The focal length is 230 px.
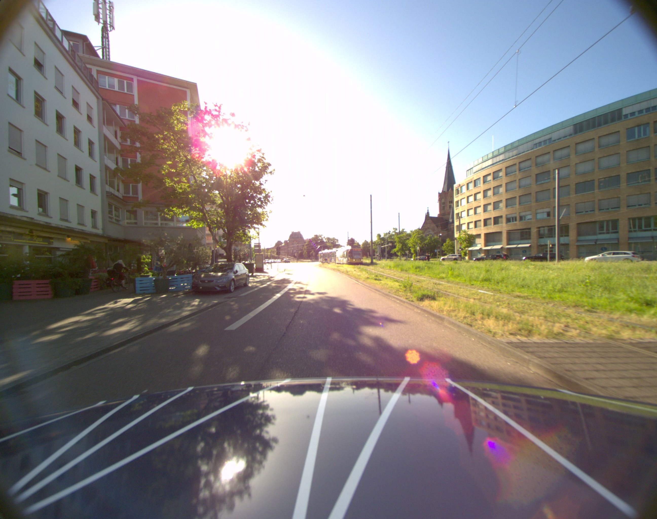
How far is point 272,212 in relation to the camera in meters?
22.8

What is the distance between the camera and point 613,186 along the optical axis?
134ft

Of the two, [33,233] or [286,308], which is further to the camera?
[33,233]

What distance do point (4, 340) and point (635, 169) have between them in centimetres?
6492

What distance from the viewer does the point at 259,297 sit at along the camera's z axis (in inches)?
405

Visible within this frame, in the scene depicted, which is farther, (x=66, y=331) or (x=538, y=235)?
(x=538, y=235)

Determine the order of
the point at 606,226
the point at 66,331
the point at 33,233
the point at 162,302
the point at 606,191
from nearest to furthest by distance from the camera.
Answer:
the point at 66,331, the point at 162,302, the point at 33,233, the point at 606,191, the point at 606,226

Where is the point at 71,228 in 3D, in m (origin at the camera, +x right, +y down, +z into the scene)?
(-18.57, -2.38, 16.59)

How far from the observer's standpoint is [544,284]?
9462 millimetres

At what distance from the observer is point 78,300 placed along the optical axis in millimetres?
10183

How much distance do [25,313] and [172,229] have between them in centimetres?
2100

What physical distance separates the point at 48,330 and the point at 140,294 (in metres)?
5.62

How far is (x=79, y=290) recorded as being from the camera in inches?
430

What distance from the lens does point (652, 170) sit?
34615 millimetres

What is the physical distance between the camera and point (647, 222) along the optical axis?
126ft

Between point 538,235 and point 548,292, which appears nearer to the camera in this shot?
point 548,292

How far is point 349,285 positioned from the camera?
12.9 meters

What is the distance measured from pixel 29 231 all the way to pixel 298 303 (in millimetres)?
16128

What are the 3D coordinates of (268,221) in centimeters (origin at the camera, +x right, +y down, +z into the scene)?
(-620, -405, 2329)

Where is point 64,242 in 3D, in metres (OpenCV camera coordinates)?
(-18.23, -1.34, 15.86)

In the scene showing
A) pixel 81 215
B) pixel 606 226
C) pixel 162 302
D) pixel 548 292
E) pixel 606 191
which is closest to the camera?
pixel 548 292

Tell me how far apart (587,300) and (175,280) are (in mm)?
16283

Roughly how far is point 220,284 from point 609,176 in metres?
59.9
